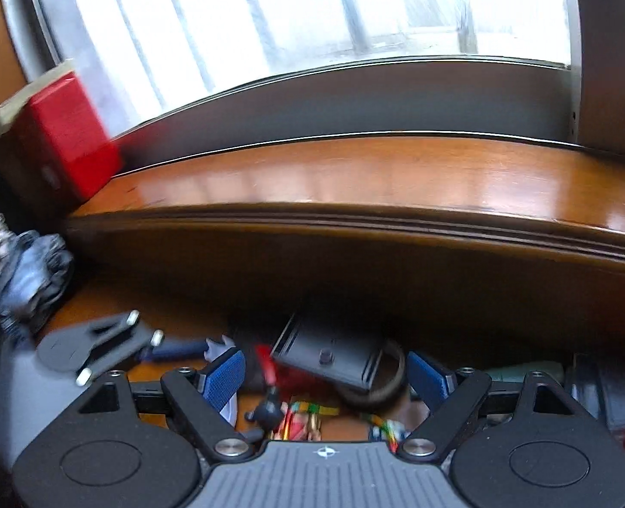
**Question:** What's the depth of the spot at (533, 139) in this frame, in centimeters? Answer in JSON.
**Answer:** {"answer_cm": 17.7}

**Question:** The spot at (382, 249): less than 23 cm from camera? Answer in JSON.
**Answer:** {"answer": true}

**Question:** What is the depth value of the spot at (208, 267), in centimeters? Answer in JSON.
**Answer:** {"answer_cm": 24.6}

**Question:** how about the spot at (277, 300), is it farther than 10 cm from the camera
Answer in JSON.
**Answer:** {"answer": true}

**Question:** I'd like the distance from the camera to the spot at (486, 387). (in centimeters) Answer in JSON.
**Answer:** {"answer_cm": 7.4}

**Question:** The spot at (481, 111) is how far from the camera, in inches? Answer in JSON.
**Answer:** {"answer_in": 8.0}

